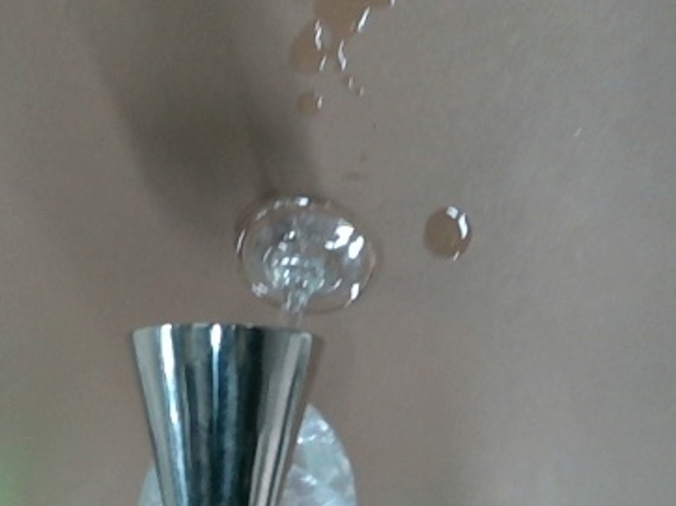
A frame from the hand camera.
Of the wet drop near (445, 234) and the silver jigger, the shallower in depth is the silver jigger.
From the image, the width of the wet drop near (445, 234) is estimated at 2.1 centimeters.
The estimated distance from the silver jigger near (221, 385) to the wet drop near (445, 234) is 22.5 centimeters.
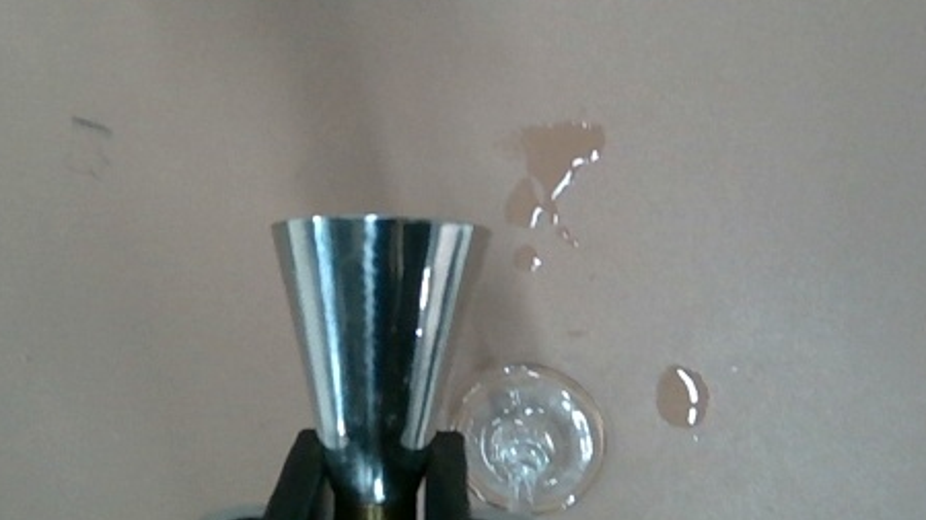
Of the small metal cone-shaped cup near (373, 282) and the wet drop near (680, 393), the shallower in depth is the small metal cone-shaped cup.
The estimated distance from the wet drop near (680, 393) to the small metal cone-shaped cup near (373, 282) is 24.3 centimeters.
